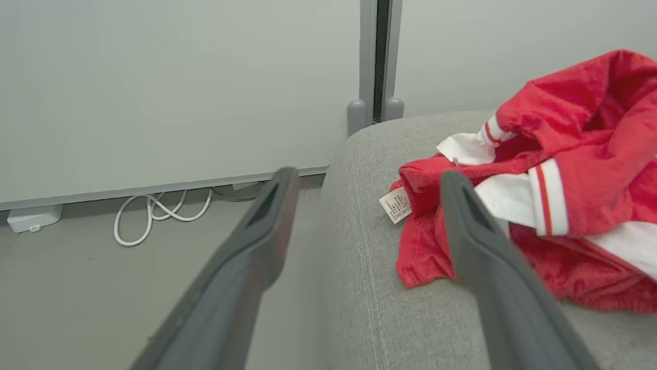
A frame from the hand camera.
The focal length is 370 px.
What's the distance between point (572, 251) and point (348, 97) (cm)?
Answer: 56.8 centimeters
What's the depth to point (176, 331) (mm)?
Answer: 65 millimeters
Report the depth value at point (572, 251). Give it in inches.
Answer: 8.3 inches
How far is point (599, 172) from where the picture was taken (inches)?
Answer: 7.3 inches
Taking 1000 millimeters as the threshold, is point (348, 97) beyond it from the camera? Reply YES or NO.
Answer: NO
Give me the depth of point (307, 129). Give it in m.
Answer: 0.760 meters
